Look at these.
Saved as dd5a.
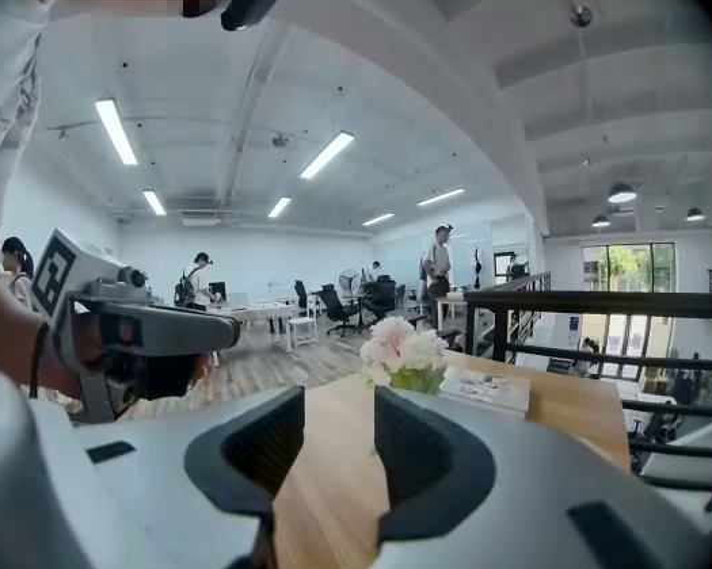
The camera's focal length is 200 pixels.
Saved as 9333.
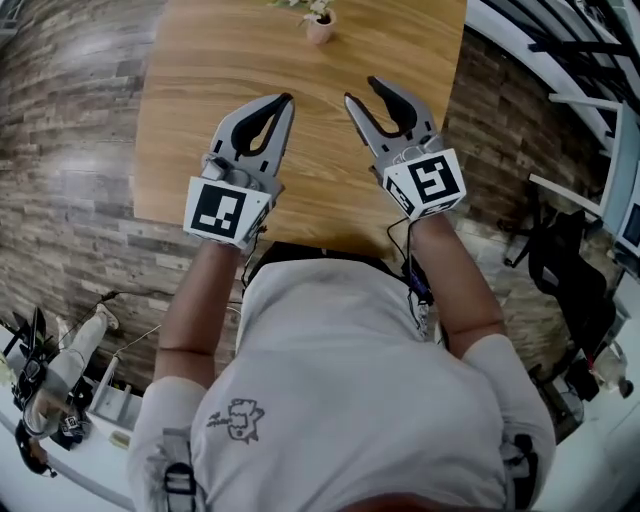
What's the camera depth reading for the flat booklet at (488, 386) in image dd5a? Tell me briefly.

Around 0.48 m.

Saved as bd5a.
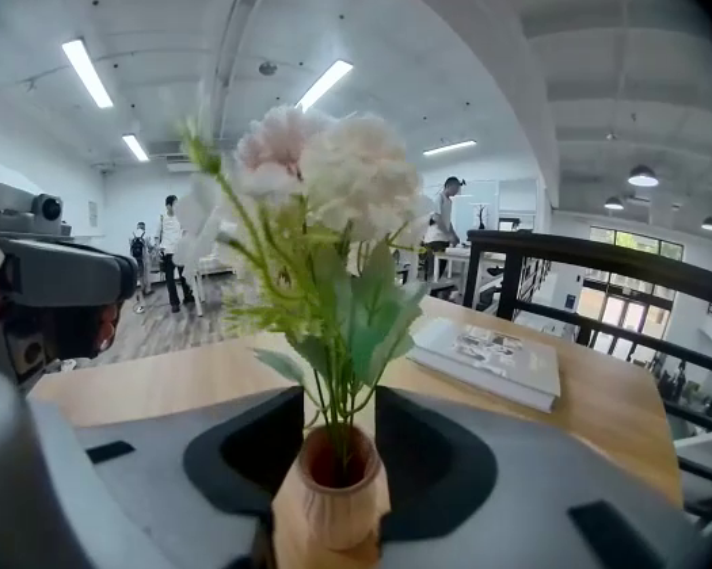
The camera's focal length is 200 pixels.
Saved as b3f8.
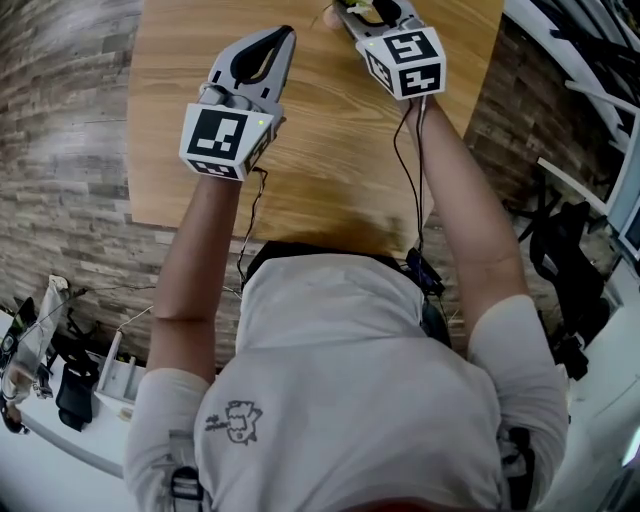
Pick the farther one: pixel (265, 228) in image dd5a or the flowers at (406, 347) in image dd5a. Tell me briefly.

That would be pixel (265, 228) in image dd5a.

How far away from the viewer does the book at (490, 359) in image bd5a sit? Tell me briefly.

It's about 0.31 m away.

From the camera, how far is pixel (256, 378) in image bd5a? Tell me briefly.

That's 0.31 m.

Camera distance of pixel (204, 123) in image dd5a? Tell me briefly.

The camera is 2.02 m from pixel (204, 123) in image dd5a.

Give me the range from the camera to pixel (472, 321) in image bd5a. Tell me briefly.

I'd estimate 0.53 m.

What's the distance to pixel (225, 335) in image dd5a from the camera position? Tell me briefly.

0.14 m, roughly.

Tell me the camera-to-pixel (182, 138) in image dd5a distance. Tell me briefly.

The camera is 2.11 m from pixel (182, 138) in image dd5a.

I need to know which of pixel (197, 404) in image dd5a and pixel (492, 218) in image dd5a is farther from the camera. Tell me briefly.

That's pixel (492, 218) in image dd5a.

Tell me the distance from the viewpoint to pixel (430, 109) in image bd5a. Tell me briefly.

Around 3.42 m.

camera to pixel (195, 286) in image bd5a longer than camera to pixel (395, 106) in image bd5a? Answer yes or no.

no

